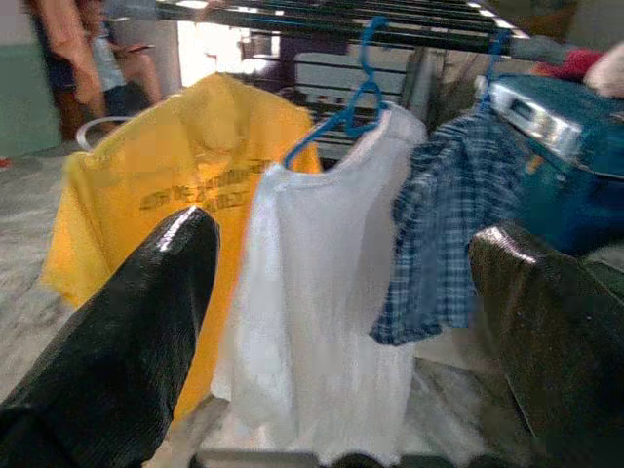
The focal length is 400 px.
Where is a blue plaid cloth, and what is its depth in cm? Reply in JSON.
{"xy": [460, 189], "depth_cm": 46.6}
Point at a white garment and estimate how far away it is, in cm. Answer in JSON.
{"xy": [338, 402], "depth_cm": 58.2}
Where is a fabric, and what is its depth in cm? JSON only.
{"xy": [200, 150], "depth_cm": 52.7}
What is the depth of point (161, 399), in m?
0.07
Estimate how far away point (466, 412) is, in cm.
97.9
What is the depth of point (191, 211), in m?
0.10
